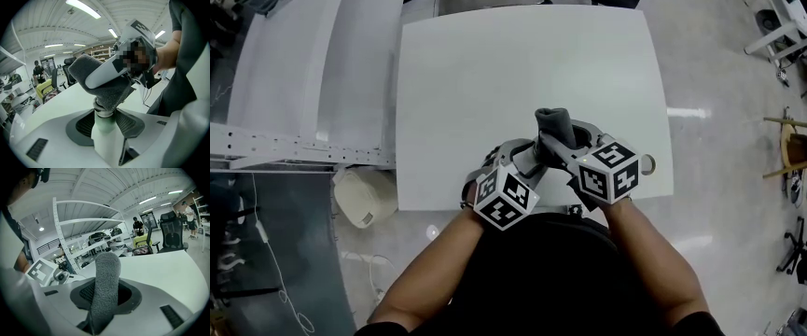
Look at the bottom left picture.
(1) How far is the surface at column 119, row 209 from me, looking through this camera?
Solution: The depth is 116.7 inches.
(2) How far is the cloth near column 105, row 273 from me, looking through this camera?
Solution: The depth is 2.7 inches.
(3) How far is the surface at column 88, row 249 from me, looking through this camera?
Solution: The depth is 24.5 inches.
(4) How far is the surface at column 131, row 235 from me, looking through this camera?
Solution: The depth is 187.1 inches.
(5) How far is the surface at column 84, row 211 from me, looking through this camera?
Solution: The depth is 35.3 inches.
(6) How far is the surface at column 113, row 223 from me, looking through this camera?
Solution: The depth is 53.3 inches.
